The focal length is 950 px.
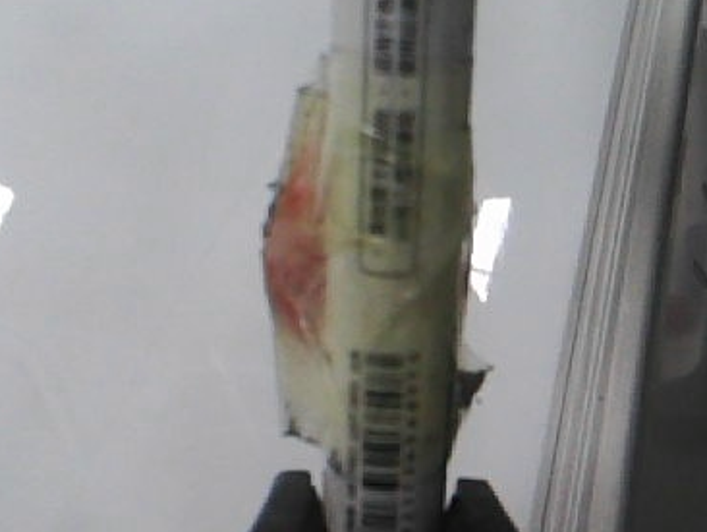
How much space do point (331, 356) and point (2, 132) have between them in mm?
159

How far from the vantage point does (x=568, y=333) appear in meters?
0.218

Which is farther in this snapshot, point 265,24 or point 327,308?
point 265,24

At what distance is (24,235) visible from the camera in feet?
0.697

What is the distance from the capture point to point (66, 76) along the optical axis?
23.6 cm

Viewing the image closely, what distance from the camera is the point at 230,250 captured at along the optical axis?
0.216 meters

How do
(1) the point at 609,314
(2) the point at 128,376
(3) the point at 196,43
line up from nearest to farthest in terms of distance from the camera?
(2) the point at 128,376 → (1) the point at 609,314 → (3) the point at 196,43

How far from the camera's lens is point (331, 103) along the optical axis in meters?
0.085

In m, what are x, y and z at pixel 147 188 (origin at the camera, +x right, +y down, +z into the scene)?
(-0.047, -0.018, 0.222)

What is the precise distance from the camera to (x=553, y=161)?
0.249 metres

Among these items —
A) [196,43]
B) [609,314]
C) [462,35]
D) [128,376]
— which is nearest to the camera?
[462,35]

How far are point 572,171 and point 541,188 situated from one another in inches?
0.48

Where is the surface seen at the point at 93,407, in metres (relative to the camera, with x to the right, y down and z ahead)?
(-0.052, 0.028, 0.194)

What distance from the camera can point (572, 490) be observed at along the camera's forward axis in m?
0.196

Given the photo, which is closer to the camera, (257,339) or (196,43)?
(257,339)

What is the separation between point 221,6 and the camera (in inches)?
10.00

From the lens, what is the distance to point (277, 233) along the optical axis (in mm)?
98

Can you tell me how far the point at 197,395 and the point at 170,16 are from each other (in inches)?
4.18

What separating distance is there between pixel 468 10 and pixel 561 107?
186 mm

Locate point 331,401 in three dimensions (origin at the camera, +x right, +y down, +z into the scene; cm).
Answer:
(-0.2, 1.4, 9.5)

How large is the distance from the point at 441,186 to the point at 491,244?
149 mm

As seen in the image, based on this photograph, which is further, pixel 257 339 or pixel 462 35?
pixel 257 339

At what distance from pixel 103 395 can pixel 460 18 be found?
138mm
